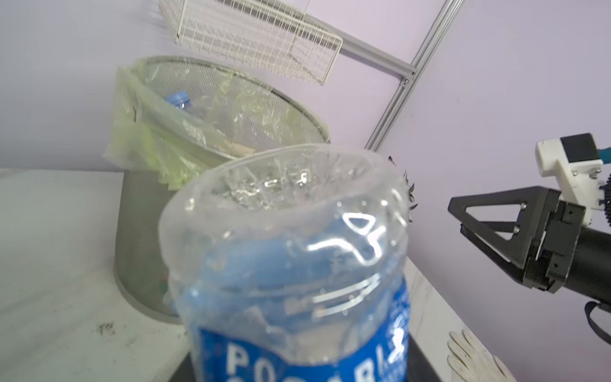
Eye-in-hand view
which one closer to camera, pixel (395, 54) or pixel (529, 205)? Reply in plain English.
pixel (529, 205)

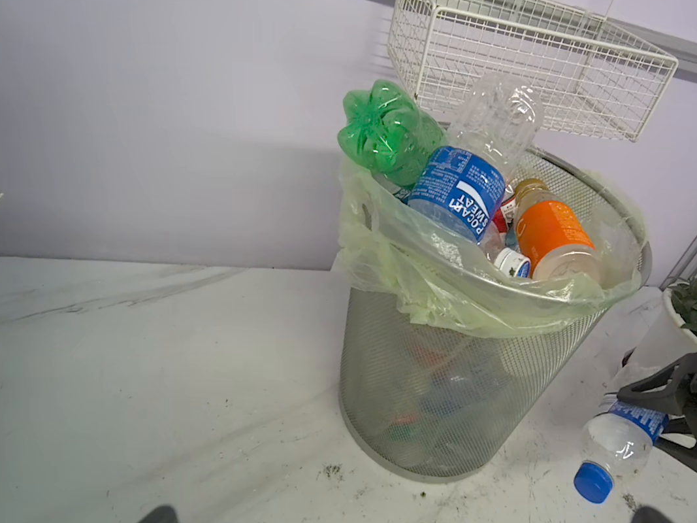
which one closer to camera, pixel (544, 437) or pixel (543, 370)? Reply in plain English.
pixel (543, 370)

